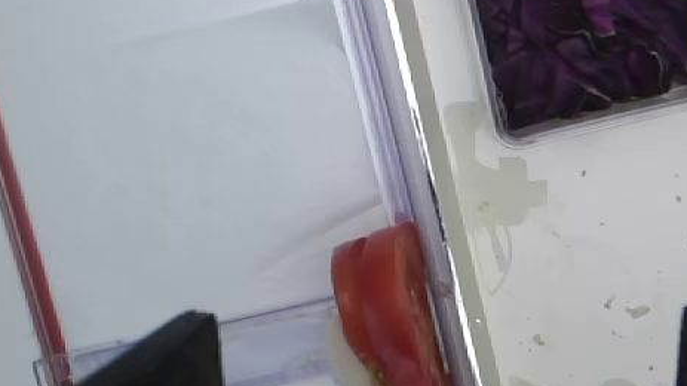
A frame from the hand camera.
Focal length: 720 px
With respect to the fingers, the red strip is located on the left.
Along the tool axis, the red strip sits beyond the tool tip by 20 cm.
